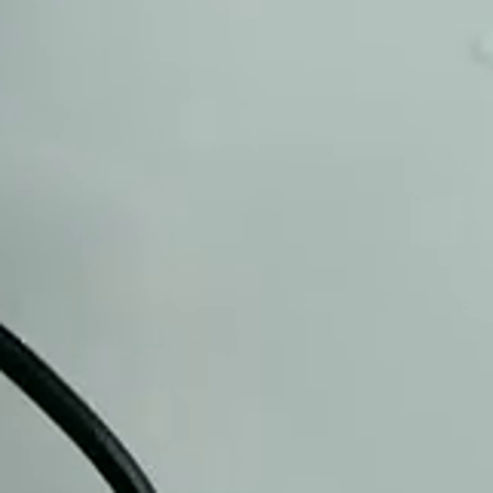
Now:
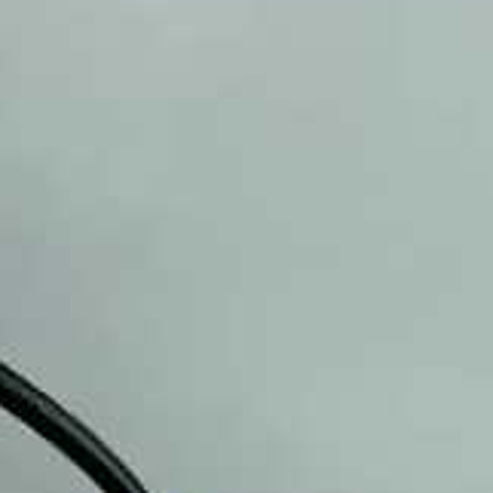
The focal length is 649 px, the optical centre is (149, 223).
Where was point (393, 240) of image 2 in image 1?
[406, 400]
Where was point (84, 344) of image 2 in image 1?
[114, 398]
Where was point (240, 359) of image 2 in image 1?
[252, 459]
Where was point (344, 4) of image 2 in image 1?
[419, 174]
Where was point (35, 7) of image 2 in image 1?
[137, 60]
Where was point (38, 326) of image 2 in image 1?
[74, 366]
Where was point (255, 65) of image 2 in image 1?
[329, 202]
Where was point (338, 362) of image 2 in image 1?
[334, 489]
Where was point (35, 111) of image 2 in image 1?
[116, 163]
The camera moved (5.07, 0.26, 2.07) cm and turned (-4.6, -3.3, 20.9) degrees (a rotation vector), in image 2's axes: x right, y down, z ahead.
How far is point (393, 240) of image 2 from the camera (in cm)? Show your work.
In image 1: (406, 400)
Lens distortion: too large to triangulate
Depth: about 23.9 cm
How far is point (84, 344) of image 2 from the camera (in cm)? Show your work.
In image 1: (114, 398)
Lens distortion: small
Without the rotation = (114, 398) rotated by (4.6, 3.3, -20.9) degrees = (205, 339)
Disparity in x = 205 - 84 = 121 px
Pixels from centre = 205 - 149 = 56 px
Depth = (focal length * move right - pixels from centre * move ahead) / disparity = (649 * 5.07 - 56 * 2.07) / 121 = (3290.43 - 115.92) / 121 = 3174.51 / 121 = 26.2 cm
